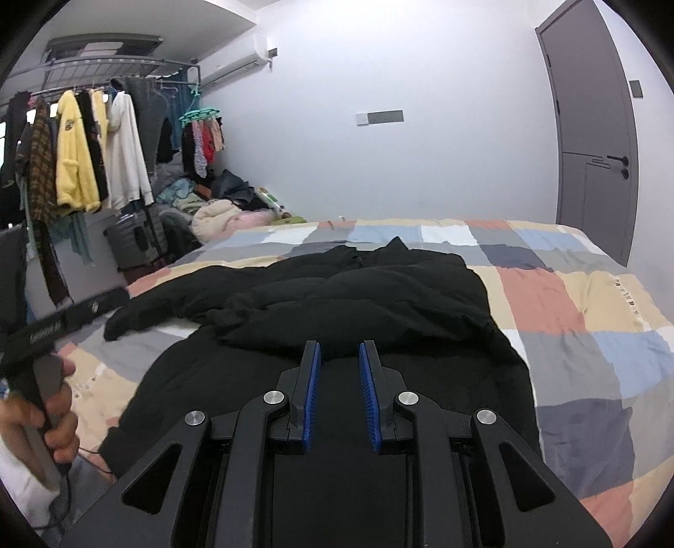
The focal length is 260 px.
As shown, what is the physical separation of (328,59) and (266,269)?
1832mm

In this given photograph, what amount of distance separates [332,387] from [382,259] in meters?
0.358

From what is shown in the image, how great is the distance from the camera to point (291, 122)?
1.748 m

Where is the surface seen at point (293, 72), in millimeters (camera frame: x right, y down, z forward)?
(-325, -1645, 1532)

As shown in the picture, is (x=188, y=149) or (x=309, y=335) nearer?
(x=309, y=335)

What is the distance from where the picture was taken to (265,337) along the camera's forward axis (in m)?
0.344

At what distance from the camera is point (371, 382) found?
0.288 ft

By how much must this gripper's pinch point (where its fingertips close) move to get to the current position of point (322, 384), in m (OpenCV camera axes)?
(-0.016, 0.084, 0.157)

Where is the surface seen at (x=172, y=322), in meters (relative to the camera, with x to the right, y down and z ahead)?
(-0.393, 0.099, 0.535)

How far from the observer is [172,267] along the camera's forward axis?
36.44 inches

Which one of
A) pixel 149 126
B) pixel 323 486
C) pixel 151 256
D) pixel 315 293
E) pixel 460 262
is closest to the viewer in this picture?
pixel 323 486

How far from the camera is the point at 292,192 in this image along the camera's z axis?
6.692 ft

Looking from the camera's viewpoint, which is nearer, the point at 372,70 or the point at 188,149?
the point at 372,70

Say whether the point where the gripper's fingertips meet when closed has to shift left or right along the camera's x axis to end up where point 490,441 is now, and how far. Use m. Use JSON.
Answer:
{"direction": "right", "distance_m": 0.042}

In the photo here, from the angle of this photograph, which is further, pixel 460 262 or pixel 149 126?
pixel 149 126

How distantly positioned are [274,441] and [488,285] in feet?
1.854

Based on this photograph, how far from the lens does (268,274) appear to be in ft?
2.017

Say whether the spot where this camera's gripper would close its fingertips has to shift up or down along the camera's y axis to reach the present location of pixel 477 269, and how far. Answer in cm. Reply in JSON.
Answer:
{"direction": "up", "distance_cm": 6.5}

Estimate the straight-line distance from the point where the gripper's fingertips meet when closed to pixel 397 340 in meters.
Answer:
0.205

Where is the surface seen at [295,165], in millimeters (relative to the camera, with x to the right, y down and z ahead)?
(-318, -929, 1919)

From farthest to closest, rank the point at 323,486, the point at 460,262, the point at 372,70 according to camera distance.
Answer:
the point at 372,70
the point at 460,262
the point at 323,486

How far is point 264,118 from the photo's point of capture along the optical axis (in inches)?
70.04

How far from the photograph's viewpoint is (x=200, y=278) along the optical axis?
56.2 cm

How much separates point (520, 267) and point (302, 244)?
700 millimetres

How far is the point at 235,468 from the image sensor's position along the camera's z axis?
47 millimetres

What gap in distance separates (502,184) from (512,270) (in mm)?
1424
